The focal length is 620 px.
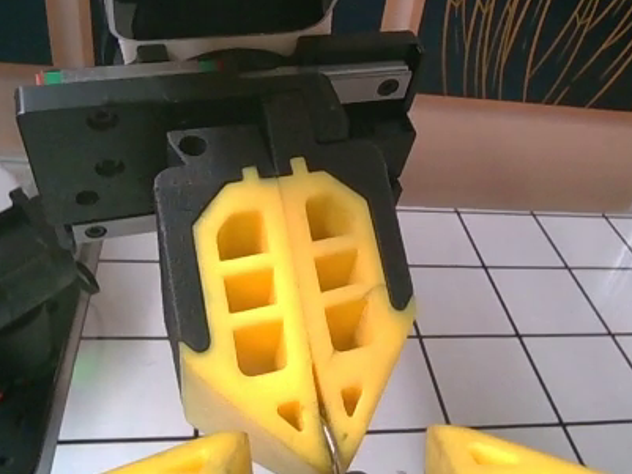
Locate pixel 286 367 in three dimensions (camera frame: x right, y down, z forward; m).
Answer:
(-0.006, 0.026, 0.124)

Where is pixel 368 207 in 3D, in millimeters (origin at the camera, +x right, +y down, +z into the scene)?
(12, -7, 140)

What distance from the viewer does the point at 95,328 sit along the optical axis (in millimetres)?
534

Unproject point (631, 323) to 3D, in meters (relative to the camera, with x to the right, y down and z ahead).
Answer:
(0.323, 0.089, 0.630)

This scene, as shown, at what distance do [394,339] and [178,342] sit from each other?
45 millimetres

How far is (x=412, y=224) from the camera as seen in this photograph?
2.359ft

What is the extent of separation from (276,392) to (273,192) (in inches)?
1.66

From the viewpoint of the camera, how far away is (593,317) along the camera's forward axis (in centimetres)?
62.9

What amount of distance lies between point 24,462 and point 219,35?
1.285 feet

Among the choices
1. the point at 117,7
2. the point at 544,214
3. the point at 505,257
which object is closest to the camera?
the point at 117,7

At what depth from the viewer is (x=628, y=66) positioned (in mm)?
750

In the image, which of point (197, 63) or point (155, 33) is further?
point (197, 63)

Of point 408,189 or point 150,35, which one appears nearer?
point 150,35

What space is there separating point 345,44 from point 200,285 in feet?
0.253

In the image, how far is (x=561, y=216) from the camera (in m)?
0.773

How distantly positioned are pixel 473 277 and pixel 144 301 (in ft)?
1.096

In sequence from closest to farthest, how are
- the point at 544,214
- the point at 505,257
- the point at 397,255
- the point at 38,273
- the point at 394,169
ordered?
the point at 397,255 → the point at 394,169 → the point at 38,273 → the point at 505,257 → the point at 544,214

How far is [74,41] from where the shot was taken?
2.134ft

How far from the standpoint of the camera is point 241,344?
0.418 ft

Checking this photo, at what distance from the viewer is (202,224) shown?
129 millimetres

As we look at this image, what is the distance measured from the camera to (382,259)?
13.6 cm

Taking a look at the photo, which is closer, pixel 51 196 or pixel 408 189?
pixel 51 196

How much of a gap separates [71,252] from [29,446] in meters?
0.138
